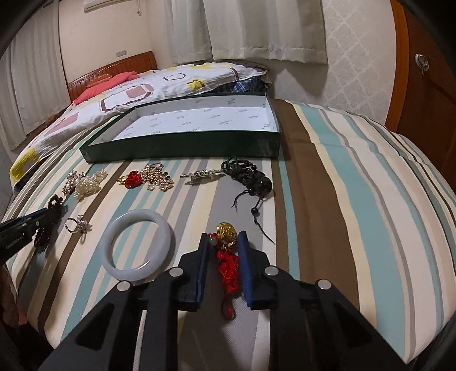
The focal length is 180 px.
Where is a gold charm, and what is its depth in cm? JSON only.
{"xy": [227, 233], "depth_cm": 11.7}
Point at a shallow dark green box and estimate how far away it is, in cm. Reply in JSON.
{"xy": [198, 142], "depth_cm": 20.2}
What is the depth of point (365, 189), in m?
0.15
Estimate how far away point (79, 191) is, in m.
0.18
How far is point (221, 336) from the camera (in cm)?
8.2
